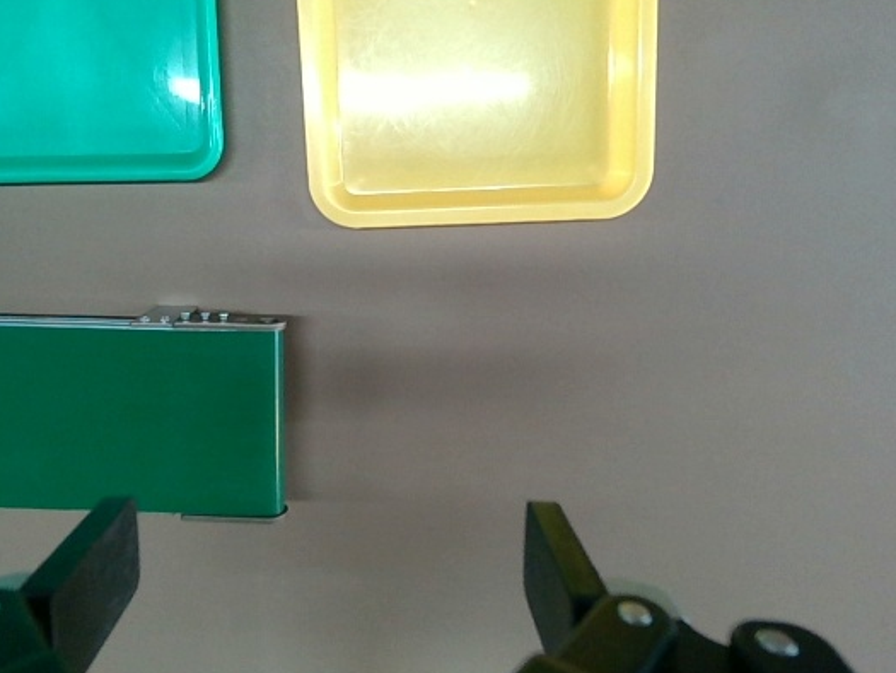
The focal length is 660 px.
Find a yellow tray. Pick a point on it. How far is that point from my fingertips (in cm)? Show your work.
Where the fingertips would meet: pixel (337, 518), depth ≈ 16.4 cm
Yellow tray: pixel (477, 0), depth ≈ 50.8 cm
Forward = object depth - fingertip depth = 50.8 - 16.4 = 34.4 cm
Right of the fingertips ≈ 8.5 cm
Down from the fingertips ≈ -27.3 cm
Straight-line distance = sqrt(forward^2 + right^2 + down^2) = sqrt(34.4^2 + 8.5^2 + (-27.3)^2) = 44.7 cm
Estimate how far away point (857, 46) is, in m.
0.51
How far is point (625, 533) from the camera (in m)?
0.58
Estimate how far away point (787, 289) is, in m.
0.54
